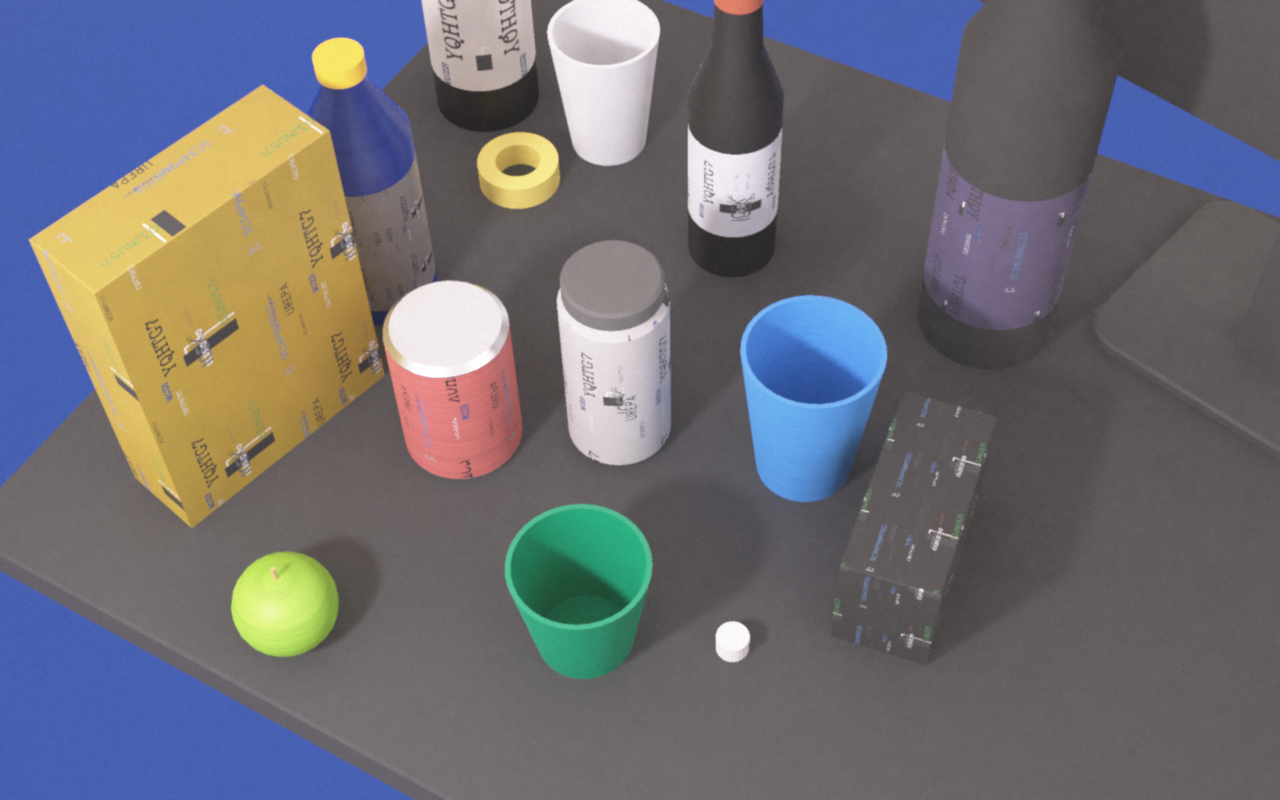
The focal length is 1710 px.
The camera is separated from pixel (238, 92) by 260 cm.
The z-distance from the camera to the cup located at (810, 371) is 104 cm.
From the viewpoint of this photo, the box located at (218, 301) is 95 cm away.
In this image, the depth of pixel (1166, 251) is roughly 115 cm.
The distance between the lens and the bottle located at (374, 176) is 104 cm.
The camera is separated from pixel (1, 294) by 236 cm.
Looking at the cap located at (732, 641) and pixel (260, 721), what sits nearer the lens is the cap located at (732, 641).
